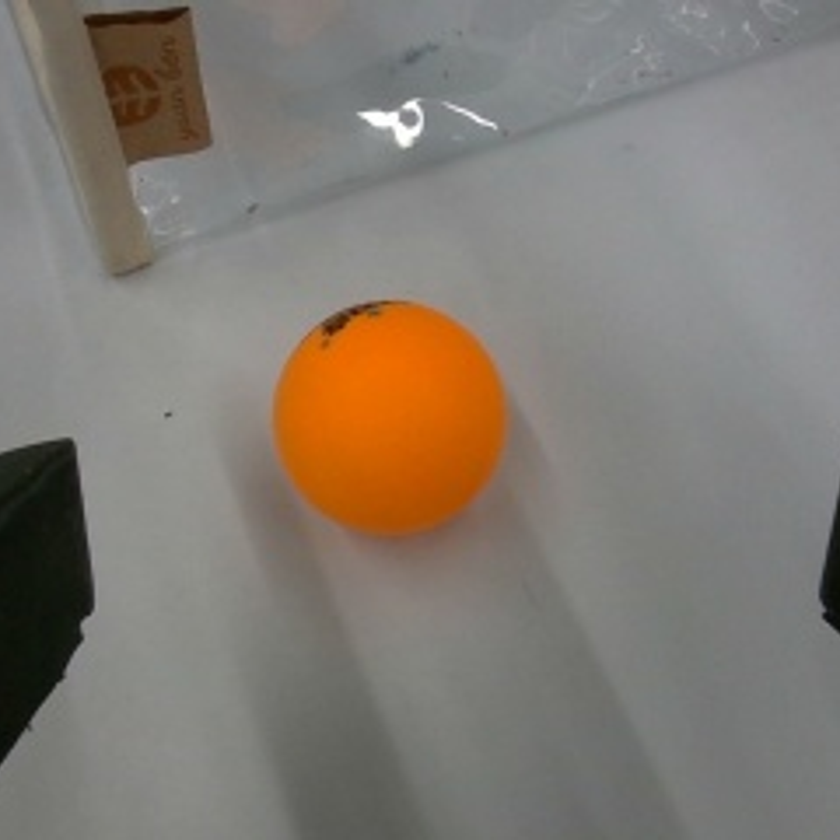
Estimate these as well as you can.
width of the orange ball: 3.7 centimetres
